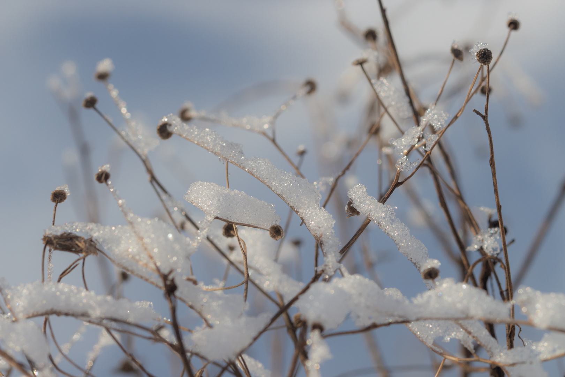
[request] Work out how far the snow crust on branch at column 272, row 180 is from the camera's viewpoint.
a. 46cm
b. 72cm
c. 19cm
d. 29cm
[reply] c.
[request] how far the dry plant stem at column 500, row 216 from the snow crust on branch at column 272, row 180
a. 8cm
b. 5cm
[reply] a.
